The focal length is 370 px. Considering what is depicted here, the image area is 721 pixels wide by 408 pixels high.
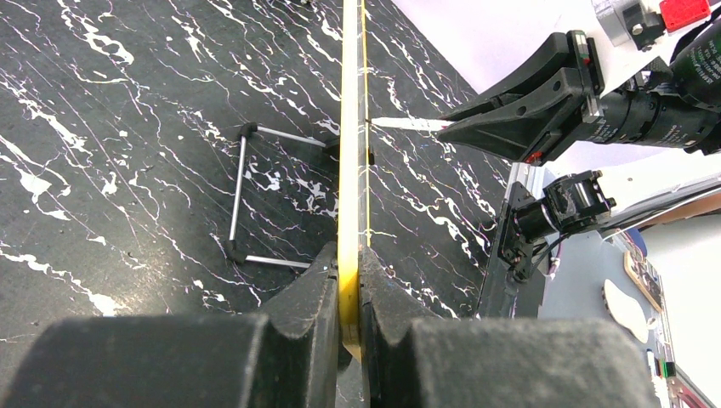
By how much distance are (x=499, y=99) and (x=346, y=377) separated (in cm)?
29.5

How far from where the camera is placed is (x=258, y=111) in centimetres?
42.6

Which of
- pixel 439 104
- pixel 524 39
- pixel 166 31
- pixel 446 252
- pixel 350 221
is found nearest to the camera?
pixel 350 221

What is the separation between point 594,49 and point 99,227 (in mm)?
400

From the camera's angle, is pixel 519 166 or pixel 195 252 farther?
pixel 519 166

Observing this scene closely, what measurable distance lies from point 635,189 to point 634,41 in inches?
14.39

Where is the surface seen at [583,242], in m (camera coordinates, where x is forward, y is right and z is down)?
(0.779, 0.492, 0.075)

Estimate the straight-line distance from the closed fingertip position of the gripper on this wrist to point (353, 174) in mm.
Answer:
36

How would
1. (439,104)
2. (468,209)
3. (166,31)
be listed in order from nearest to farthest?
(166,31) < (468,209) < (439,104)

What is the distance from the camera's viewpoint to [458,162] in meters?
0.625

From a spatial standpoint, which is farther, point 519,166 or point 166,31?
point 519,166

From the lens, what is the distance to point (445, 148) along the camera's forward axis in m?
0.617

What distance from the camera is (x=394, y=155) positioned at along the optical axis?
0.535 meters

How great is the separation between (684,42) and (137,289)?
0.448 m

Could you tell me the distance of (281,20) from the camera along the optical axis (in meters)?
0.513

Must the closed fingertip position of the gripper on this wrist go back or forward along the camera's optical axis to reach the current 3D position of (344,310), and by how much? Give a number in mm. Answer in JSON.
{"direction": "back", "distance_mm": 35}

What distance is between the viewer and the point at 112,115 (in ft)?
1.083

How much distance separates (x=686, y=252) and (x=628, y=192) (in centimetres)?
166.9

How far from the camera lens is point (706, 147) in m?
0.306

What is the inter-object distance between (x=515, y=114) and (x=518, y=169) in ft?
1.586

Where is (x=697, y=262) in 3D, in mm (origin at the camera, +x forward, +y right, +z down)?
(1592, 1509, 239)

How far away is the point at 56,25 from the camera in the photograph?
33.4 centimetres

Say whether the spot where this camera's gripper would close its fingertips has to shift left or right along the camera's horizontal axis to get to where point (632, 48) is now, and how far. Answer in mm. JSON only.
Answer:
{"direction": "right", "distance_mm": 181}

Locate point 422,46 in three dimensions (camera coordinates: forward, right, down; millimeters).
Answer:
(718, 134, -317)

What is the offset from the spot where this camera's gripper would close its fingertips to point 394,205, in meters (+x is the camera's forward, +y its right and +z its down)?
(0.343, 0.056, -0.021)

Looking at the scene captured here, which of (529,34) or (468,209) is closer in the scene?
(468,209)

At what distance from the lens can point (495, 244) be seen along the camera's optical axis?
0.589 meters
